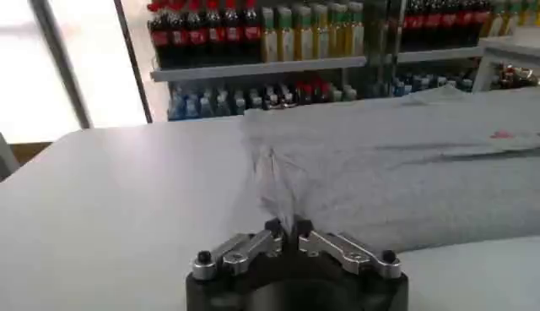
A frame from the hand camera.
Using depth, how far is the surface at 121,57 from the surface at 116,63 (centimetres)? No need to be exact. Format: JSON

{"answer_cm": 6}

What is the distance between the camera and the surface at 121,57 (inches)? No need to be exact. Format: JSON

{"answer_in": 65}

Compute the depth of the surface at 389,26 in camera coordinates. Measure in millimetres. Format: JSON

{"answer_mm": 1033}

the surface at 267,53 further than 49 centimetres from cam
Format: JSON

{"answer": true}

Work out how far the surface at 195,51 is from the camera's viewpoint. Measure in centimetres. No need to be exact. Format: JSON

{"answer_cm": 108}

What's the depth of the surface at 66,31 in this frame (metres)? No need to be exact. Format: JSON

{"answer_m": 1.55}

